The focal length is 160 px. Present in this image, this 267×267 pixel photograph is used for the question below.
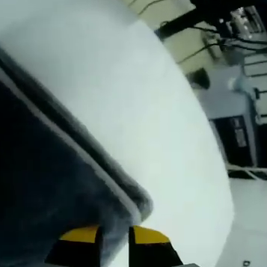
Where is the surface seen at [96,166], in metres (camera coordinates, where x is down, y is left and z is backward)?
(0.025, 0.027, -0.115)

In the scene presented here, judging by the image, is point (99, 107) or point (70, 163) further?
point (99, 107)

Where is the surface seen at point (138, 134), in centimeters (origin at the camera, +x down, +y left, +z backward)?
(0.2, -0.6, -17.6)

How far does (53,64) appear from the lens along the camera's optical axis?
0.119m

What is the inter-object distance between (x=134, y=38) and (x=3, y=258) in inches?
10.94

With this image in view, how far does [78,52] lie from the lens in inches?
5.42

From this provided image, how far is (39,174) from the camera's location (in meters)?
0.088

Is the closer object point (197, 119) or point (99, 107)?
point (99, 107)

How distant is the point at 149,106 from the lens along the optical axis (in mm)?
194

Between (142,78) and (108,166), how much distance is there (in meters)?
0.123

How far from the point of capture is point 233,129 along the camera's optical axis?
1637mm

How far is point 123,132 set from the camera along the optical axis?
6.35 inches

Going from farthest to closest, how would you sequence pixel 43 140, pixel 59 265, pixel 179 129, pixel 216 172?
pixel 216 172, pixel 179 129, pixel 43 140, pixel 59 265

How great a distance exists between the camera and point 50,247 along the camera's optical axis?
7.9cm

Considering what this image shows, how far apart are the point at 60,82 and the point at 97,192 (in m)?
0.097

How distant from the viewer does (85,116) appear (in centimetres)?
13.5

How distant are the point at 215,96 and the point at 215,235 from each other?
1.738 meters
